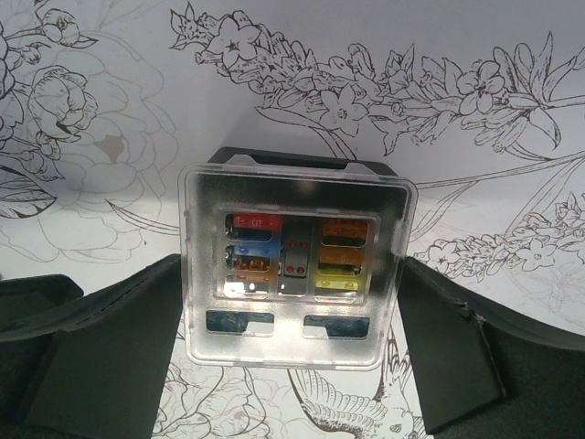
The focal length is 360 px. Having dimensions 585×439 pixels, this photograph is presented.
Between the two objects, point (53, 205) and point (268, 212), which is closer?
point (268, 212)

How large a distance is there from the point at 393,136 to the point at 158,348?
130 millimetres

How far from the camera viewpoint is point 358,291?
142 millimetres

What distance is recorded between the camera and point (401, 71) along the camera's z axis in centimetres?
15.4

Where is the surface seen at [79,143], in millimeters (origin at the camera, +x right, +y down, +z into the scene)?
(-100, -36, 164)

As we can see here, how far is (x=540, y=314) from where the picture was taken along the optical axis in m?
0.207

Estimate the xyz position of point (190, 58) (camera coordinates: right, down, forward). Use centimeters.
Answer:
(-4.4, -6.9, 15.1)

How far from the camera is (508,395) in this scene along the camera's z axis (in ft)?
0.228

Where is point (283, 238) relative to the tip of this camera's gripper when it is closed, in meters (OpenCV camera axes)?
(0.001, -0.012, -0.015)

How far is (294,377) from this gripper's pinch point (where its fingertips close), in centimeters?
10.8

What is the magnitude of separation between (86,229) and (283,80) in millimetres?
123

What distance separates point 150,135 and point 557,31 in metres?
0.181

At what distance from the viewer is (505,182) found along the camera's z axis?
17.5 centimetres

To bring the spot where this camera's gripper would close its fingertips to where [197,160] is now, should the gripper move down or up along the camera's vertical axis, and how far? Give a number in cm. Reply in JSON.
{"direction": "up", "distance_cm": 4.7}

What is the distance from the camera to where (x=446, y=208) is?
18.0 cm

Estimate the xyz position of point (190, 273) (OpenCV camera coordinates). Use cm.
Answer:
(-4.0, 2.0, 13.7)

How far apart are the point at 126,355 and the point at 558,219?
205 mm

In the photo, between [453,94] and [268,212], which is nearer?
[268,212]

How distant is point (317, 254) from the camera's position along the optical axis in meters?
0.137

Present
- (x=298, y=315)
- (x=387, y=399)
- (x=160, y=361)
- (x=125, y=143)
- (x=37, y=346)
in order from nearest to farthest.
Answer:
1. (x=37, y=346)
2. (x=160, y=361)
3. (x=298, y=315)
4. (x=125, y=143)
5. (x=387, y=399)

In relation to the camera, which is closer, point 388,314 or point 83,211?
point 388,314

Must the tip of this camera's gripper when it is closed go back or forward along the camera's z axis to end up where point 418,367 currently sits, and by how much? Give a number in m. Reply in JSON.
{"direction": "back", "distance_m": 0.029}

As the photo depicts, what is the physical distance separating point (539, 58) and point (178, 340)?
0.230 metres

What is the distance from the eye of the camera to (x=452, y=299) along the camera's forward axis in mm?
97

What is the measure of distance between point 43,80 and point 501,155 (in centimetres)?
20.9

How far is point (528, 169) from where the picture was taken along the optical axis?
0.172m

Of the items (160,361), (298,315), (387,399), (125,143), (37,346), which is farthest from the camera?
(387,399)
